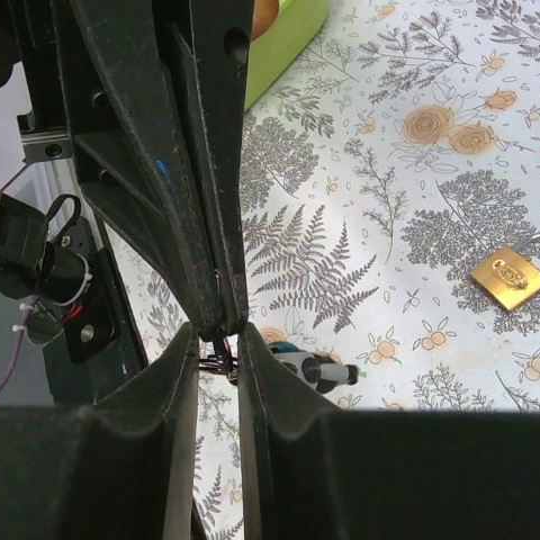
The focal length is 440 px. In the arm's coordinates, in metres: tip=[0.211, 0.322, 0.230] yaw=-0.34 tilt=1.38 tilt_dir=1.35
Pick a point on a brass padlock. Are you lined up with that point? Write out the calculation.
Brass padlock: at (512, 280)
Where the gripper would land if lowered vertically: (220, 331)
Error right in the image ≈ 0.104 m
Error up in the image ≈ 0.078 m
Image right, in the arm's axes = (cos(yaw), sin(yaw)) = (cos(-0.34), sin(-0.34)) = (0.943, -0.333)
Image up, in the arm's axes = (-sin(yaw), cos(yaw)) = (0.333, 0.943)
Move = error right · image right + error up · image up = 0.104 · (0.943, -0.333) + 0.078 · (0.333, 0.943) = (0.124, 0.039) m
Target = tip + move = (0.211, 0.322) + (0.124, 0.039) = (0.335, 0.361) m
Distance to move = √(0.124² + 0.039²) = 0.130 m
Lined up (within 0.02 m)? 0.130 ≥ 0.02, so no
